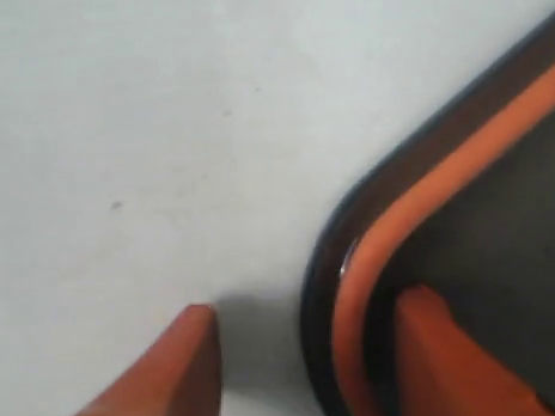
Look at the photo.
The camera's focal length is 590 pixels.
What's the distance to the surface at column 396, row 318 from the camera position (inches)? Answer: About 4.7 inches.
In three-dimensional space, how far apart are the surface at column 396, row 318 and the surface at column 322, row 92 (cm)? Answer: About 5.0 centimeters.
